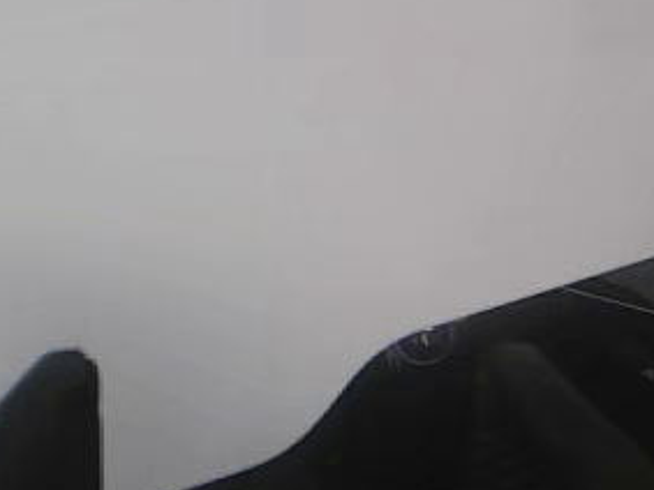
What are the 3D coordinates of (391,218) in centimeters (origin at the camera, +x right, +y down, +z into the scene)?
(2.1, -0.9, 37.5)

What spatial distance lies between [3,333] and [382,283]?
0.397ft

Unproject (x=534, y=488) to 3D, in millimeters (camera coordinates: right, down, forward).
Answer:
(18, 21, 101)

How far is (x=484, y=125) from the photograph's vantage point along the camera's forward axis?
0.381m

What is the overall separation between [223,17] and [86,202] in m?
0.073

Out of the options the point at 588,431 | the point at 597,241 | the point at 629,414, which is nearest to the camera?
the point at 588,431

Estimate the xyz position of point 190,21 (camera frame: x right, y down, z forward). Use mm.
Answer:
(-44, -71, 357)

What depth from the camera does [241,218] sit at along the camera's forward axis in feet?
1.192

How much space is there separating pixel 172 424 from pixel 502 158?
139 mm

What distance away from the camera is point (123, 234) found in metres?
0.355

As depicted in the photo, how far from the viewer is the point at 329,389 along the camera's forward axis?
0.373m

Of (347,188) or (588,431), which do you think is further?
(347,188)

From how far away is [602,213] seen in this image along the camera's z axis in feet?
1.290

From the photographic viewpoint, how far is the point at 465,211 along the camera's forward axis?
1.250 ft

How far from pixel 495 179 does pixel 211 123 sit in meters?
0.097

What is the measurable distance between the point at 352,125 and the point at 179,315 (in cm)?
8.3

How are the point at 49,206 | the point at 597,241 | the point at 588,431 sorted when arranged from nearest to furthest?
the point at 588,431 → the point at 49,206 → the point at 597,241

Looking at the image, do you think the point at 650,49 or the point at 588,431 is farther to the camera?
the point at 650,49

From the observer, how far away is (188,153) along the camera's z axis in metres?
0.359

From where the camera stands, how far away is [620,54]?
39.2 centimetres

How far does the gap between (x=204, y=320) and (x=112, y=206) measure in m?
0.046

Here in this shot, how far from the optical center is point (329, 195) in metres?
0.370

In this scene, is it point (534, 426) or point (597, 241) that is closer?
point (534, 426)
